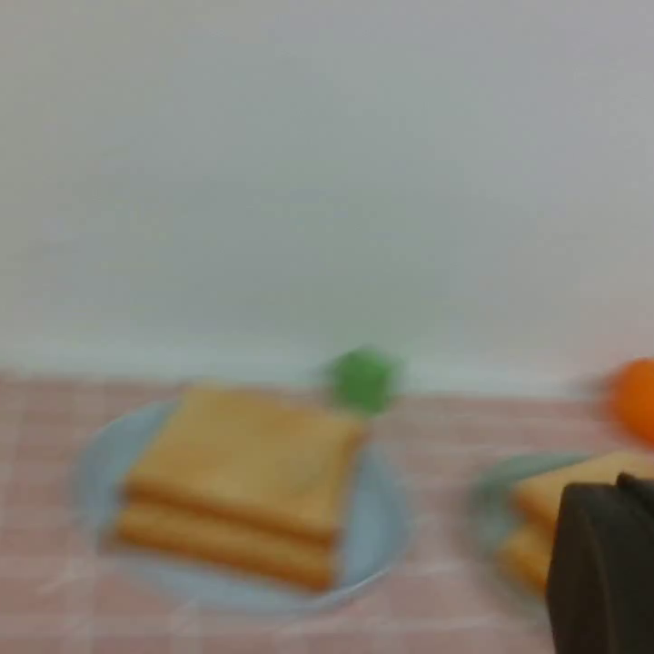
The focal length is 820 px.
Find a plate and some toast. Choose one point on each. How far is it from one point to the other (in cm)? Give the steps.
Plate: pixel (376, 537), depth: about 44.6 cm
Toast: pixel (247, 461), depth: about 42.5 cm
Offset across the image: about 8.2 cm
Depth offset = 44.6 - 42.5 = 2.1 cm
Total distance = sqrt(offset across the image^2 + depth offset^2) = sqrt(8.2^2 + 2.1^2) = 8.5 cm
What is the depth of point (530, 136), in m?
0.545
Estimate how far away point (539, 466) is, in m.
0.542
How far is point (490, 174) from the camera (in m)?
0.555
